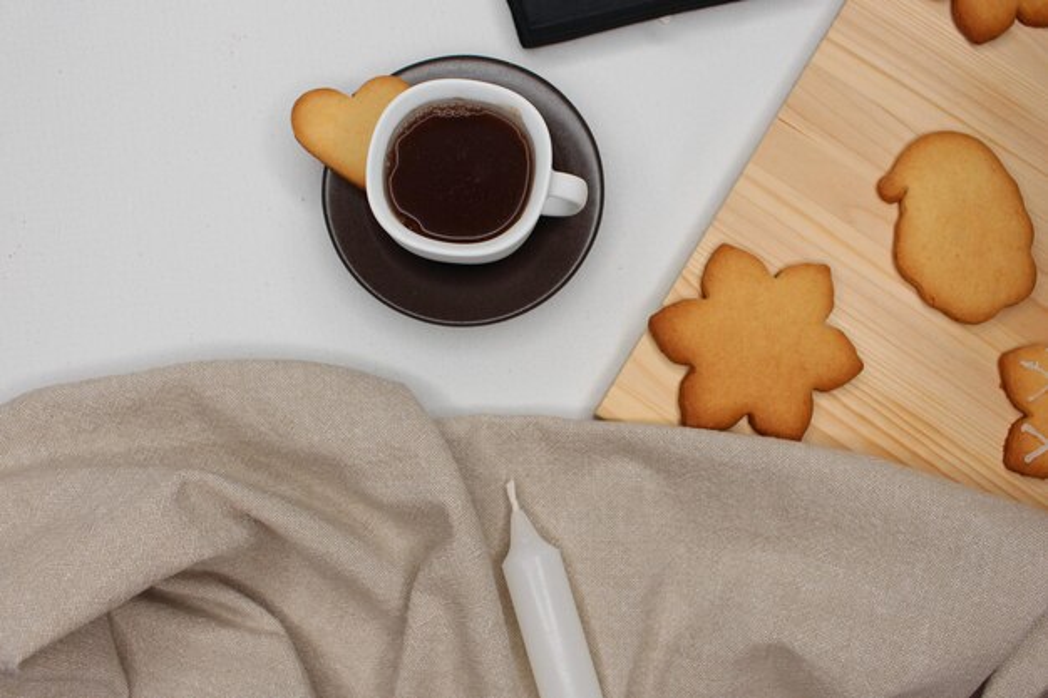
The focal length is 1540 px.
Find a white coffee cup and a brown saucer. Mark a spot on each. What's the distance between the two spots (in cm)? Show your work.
White coffee cup: at (541, 181), depth ~ 64.2 cm
Brown saucer: at (477, 280), depth ~ 68.7 cm
Difference in the image plane ~ 4.8 cm
Depth difference = 68.7 - 64.2 = 4.5 cm
Total distance = sqrt(difference in the image plane**2 + depth difference**2) = sqrt(4.8**2 + 4.5**2) = 6.6 cm
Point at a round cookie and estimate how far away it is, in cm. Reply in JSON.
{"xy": [960, 226], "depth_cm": 68.7}
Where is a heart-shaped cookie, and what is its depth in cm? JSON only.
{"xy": [344, 124], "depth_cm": 68.4}
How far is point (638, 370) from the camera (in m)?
0.689
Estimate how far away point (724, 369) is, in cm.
68.1
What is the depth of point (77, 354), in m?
0.714
